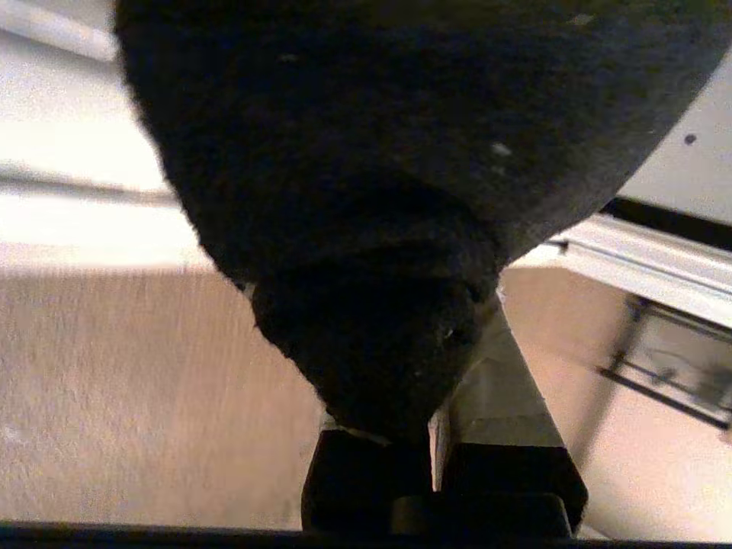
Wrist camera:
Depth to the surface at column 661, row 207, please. 523 mm
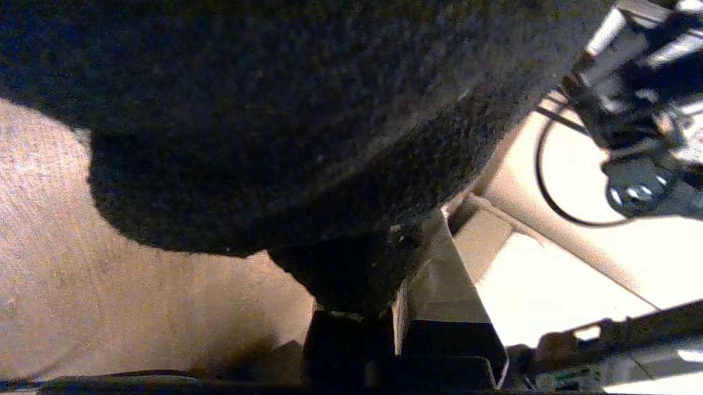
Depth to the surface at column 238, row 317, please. 619 mm
